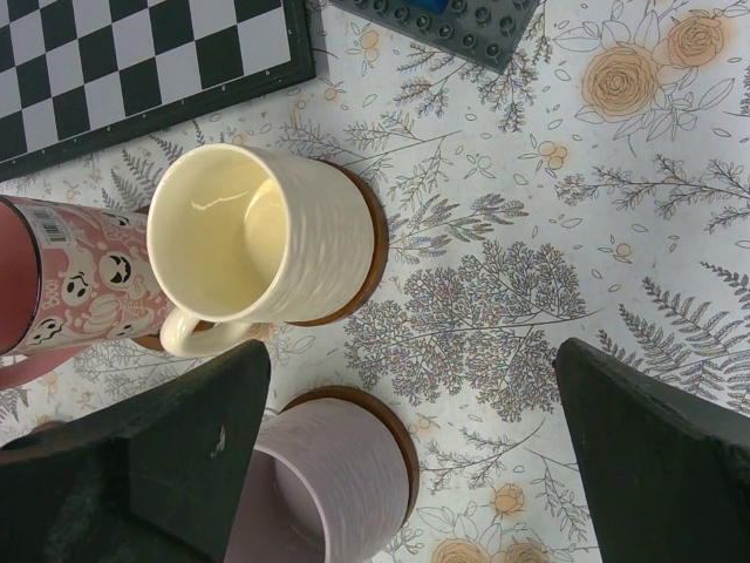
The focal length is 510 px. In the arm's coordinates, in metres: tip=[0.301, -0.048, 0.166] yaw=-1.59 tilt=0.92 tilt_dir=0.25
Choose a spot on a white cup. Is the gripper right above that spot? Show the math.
White cup: pixel (259, 222)
Going straight down, the gripper lands at: (506, 317)
Gap right in the picture ≈ -0.155 m
Gap up in the picture ≈ 0.061 m
Picture right, in the arm's axes = (cos(yaw), sin(yaw)) = (cos(-1.59), sin(-1.59)) = (-0.019, -1.000)
Picture up, in the arm's axes = (-sin(yaw), cos(yaw)) = (1.000, -0.019)
Move = gap right · picture right + gap up · picture up = -0.155 · (-0.019, -1.000) + 0.061 · (1.000, -0.019) = (0.064, 0.154) m
New position = tip + move = (0.301, -0.048) + (0.064, 0.154) = (0.365, 0.106) m
Length of the move = √(0.064² + 0.154²) = 0.167 m
Lined up (within 0.02 m)? 0.167 ≥ 0.02, so no
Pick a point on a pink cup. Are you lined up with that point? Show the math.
Pink cup: pixel (46, 286)
Going straight down, the gripper lands at: (506, 317)
Gap right in the picture ≈ -0.208 m
Gap up in the picture ≈ 0.019 m
Picture right, in the arm's axes = (cos(yaw), sin(yaw)) = (cos(-1.59), sin(-1.59)) = (-0.019, -1.000)
Picture up, in the arm's axes = (-sin(yaw), cos(yaw)) = (1.000, -0.019)
Move = gap right · picture right + gap up · picture up = -0.208 · (-0.019, -1.000) + 0.019 · (1.000, -0.019) = (0.023, 0.208) m
New position = tip + move = (0.301, -0.048) + (0.023, 0.208) = (0.324, 0.160) m
Length of the move = √(0.023² + 0.208²) = 0.209 m
Lined up (within 0.02 m)? 0.209 ≥ 0.02, so no
